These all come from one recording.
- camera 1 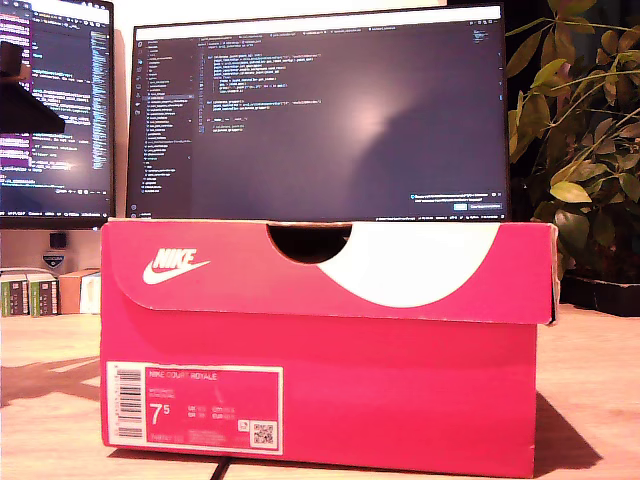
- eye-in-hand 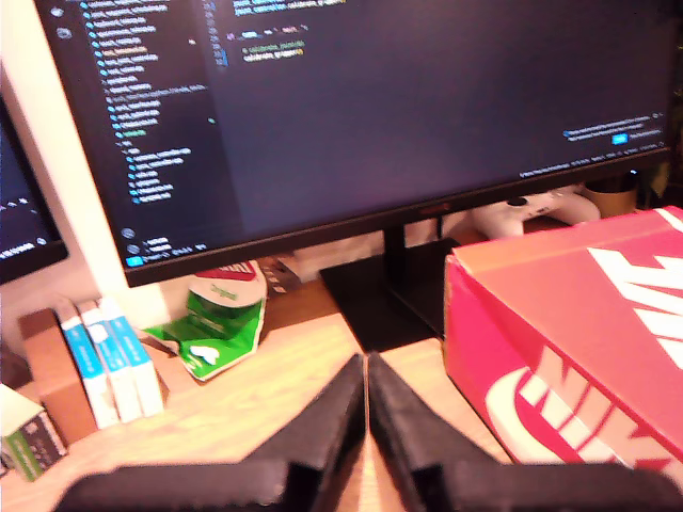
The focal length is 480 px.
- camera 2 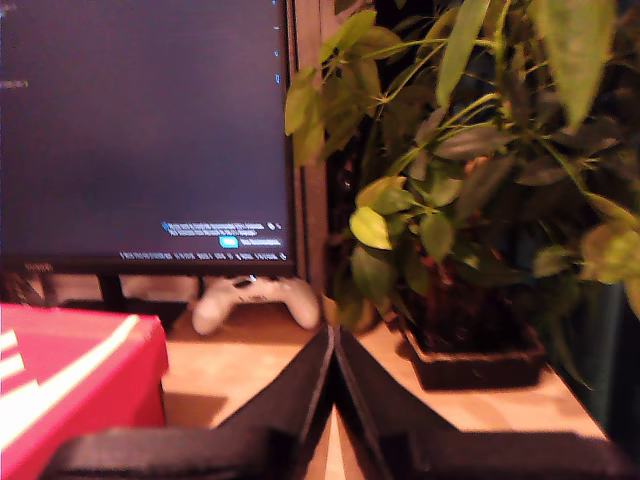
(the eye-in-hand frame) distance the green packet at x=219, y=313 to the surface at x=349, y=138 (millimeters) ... 242
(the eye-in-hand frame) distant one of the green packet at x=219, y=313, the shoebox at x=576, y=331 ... green packet
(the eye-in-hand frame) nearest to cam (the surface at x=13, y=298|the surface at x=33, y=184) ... surface at x=33, y=184
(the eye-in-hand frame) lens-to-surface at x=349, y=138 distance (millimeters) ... 409
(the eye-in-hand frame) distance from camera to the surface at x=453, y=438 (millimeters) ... 86
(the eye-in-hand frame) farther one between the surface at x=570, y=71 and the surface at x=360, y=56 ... surface at x=570, y=71
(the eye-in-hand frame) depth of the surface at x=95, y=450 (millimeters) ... 390
